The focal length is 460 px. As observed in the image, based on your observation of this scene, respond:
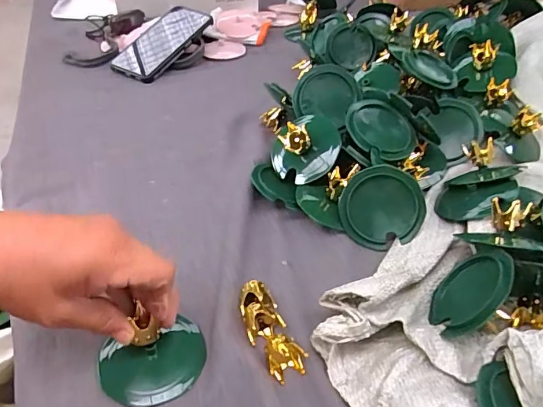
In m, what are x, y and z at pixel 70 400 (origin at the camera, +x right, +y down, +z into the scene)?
(-0.134, 0.132, 0.309)

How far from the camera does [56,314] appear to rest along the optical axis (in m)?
0.27

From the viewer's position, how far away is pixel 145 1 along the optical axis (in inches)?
32.12

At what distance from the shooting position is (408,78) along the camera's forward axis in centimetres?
59.6

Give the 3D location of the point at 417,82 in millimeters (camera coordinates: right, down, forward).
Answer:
(184, -154, 586)

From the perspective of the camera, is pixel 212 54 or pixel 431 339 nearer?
pixel 431 339

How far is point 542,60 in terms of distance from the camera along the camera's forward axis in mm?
574

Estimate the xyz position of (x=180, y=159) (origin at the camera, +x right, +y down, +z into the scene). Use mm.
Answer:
(-100, -49, 510)

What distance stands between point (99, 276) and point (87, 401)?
0.10m

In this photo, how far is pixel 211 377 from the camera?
12.49 inches

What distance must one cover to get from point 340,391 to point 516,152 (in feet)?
1.20

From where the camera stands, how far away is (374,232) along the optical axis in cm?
41.9

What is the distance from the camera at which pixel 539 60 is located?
57.7 cm

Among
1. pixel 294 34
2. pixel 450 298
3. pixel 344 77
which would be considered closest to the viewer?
pixel 450 298

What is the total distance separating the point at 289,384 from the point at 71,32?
29.03 inches

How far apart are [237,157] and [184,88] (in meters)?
0.18

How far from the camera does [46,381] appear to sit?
12.37 inches

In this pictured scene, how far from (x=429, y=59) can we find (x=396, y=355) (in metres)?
0.40

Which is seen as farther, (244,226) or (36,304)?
(244,226)

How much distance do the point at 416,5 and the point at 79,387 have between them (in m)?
0.86

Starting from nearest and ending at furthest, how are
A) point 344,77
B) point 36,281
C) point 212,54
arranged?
point 36,281, point 344,77, point 212,54

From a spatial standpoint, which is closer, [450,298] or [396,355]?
[396,355]

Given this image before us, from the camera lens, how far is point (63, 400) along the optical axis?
1.010 feet
